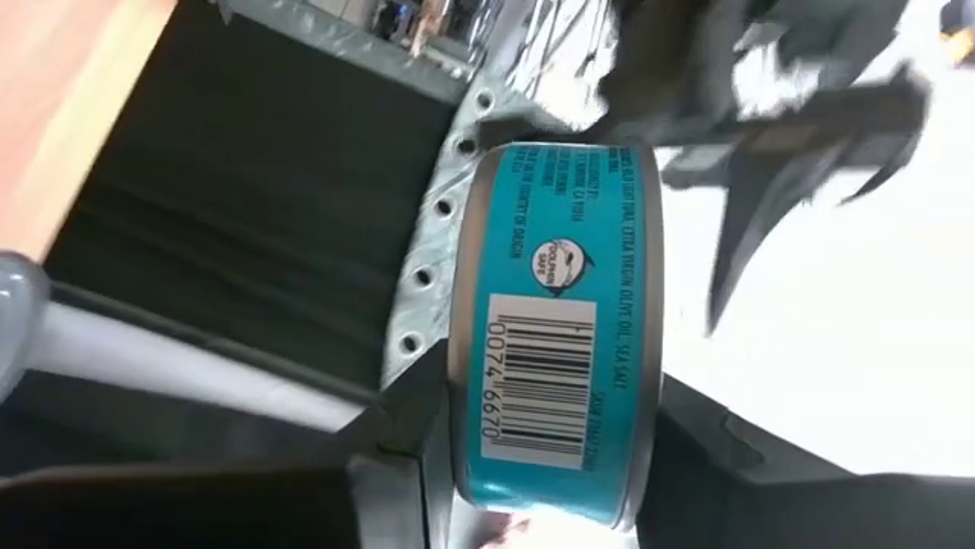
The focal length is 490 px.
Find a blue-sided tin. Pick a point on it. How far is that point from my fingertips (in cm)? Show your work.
Where the fingertips would meet: pixel (537, 360), depth ≈ 10.9 cm
Blue-sided tin: pixel (556, 314), depth ≈ 8.2 cm
Ahead = object depth − fingertip depth = 8.2 − 10.9 = -2.7 cm
Right of the fingertips ≈ 0.1 cm
Down from the fingertips ≈ -1.2 cm
Distance = √(ahead² + right² + down²) = √((-2.7)² + 0.1² + (-1.2)²) = 3.0 cm
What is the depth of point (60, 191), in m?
0.274
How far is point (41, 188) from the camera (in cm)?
26.0
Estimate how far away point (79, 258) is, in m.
1.021
